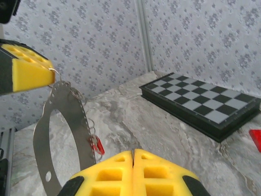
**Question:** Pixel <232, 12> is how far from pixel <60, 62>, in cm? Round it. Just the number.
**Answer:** 66

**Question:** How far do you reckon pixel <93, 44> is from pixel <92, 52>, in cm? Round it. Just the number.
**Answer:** 4

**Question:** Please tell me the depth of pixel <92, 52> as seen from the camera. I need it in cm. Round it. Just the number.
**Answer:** 75

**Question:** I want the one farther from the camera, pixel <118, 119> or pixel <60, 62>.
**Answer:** pixel <60, 62>

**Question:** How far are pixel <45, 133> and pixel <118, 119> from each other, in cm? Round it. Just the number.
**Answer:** 38

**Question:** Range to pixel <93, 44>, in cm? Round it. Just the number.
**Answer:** 74

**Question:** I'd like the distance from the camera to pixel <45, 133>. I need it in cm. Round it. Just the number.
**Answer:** 18

